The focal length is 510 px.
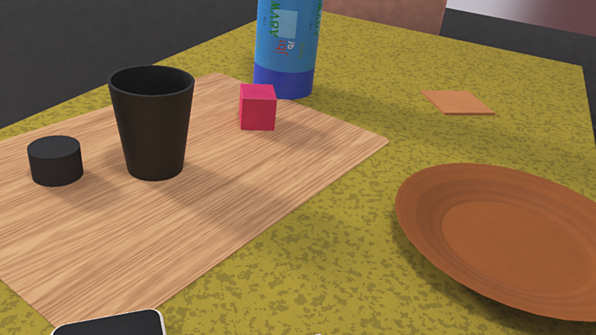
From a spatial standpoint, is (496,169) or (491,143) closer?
(496,169)

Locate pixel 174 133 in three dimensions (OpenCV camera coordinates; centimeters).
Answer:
(-11.8, -3.3, 49.1)

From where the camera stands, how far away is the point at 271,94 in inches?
24.64

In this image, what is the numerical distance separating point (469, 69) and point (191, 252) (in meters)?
0.689

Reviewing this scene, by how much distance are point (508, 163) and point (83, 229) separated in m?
0.484

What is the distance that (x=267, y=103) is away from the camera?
616 millimetres

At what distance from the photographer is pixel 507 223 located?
50.9 cm

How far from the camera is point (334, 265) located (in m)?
0.435

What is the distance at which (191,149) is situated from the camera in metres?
0.576

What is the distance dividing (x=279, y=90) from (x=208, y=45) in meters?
0.243

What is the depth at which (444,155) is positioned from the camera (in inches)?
24.79

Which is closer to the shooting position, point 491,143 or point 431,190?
point 431,190

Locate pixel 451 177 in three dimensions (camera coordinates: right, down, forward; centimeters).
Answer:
(16.5, 1.1, 55.3)

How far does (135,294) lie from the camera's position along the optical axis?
383 millimetres

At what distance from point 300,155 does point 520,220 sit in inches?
9.52

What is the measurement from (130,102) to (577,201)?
45.4 cm

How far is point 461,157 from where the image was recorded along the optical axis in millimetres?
631

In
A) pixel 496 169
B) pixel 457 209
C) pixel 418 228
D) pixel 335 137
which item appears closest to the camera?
pixel 418 228

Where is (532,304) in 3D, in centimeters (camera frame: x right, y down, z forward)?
(18.1, 10.5, 39.7)

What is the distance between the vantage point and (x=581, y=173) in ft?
2.060

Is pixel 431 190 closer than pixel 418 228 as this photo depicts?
No

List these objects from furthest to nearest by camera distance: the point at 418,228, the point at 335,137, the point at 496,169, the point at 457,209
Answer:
1. the point at 335,137
2. the point at 496,169
3. the point at 457,209
4. the point at 418,228

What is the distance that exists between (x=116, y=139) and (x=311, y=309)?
1.045ft
